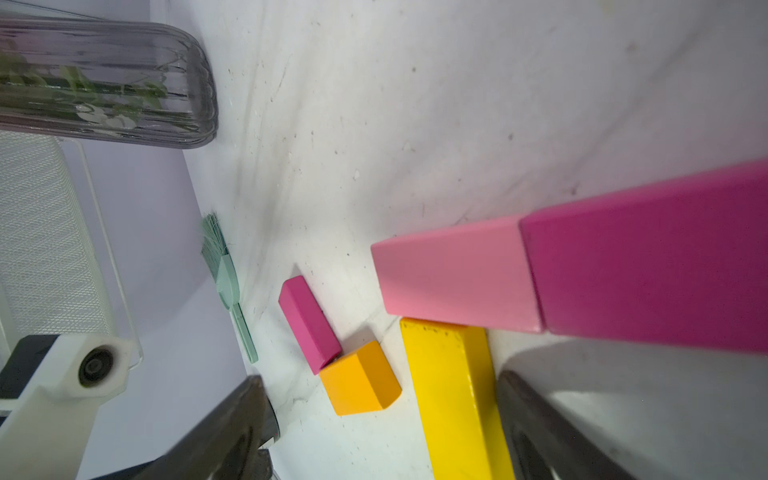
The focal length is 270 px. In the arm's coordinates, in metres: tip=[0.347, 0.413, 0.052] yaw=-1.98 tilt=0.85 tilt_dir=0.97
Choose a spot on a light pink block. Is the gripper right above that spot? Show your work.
Light pink block: pixel (453, 279)
Spot straight below the gripper: (416, 361)
Offset right in the picture ≈ 0.013 m
Offset up in the picture ≈ 0.040 m
Picture right, in the arm's axes = (cos(yaw), sin(yaw)) = (cos(-1.98), sin(-1.98)) = (-0.398, -0.917)
Picture up, in the arm's axes = (-sin(yaw), cos(yaw)) = (0.917, -0.398)
Move = offset right × picture right + offset up × picture up = 0.013 × (-0.398, -0.917) + 0.040 × (0.917, -0.398) = (0.032, -0.028) m
Target = tip + move = (0.347, 0.413) + (0.032, -0.028) = (0.379, 0.385) m
Length of the move = √(0.032² + (-0.028)²) = 0.043 m
Lined up (within 0.02 m)? 0.043 ≥ 0.02, so no
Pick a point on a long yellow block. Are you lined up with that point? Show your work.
Long yellow block: pixel (453, 395)
Spot straight below the gripper: (416, 361)
Offset right in the picture ≈ 0.017 m
Offset up in the picture ≈ -0.004 m
Picture right, in the arm's axes = (cos(yaw), sin(yaw)) = (cos(-1.98), sin(-1.98)) = (-0.398, -0.917)
Picture up, in the arm's axes = (-sin(yaw), cos(yaw)) = (0.917, -0.398)
Move = offset right × picture right + offset up × picture up = 0.017 × (-0.398, -0.917) + (-0.004) × (0.917, -0.398) = (-0.010, -0.014) m
Target = tip + move = (0.347, 0.413) + (-0.010, -0.014) = (0.337, 0.399) m
Length of the move = √((-0.010)² + (-0.014)²) = 0.017 m
Lined up (within 0.02 m)? 0.017 < 0.02, so yes
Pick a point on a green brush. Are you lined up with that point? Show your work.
Green brush: pixel (227, 275)
Spot straight below the gripper: (416, 361)
Offset right in the picture ≈ -0.325 m
Offset up in the picture ≈ -0.083 m, ignoring height (the point only appears above the landing spot because of the viewpoint)
Picture right, in the arm's axes = (cos(yaw), sin(yaw)) = (cos(-1.98), sin(-1.98)) = (-0.398, -0.917)
Picture up, in the arm's axes = (-sin(yaw), cos(yaw)) = (0.917, -0.398)
Move = offset right × picture right + offset up × picture up = -0.325 × (-0.398, -0.917) + (-0.083) × (0.917, -0.398) = (0.053, 0.331) m
Target = tip + move = (0.347, 0.413) + (0.053, 0.331) = (0.400, 0.744) m
Length of the move = √(0.053² + 0.331²) = 0.335 m
Lined up (within 0.02 m)? 0.335 ≥ 0.02, so no
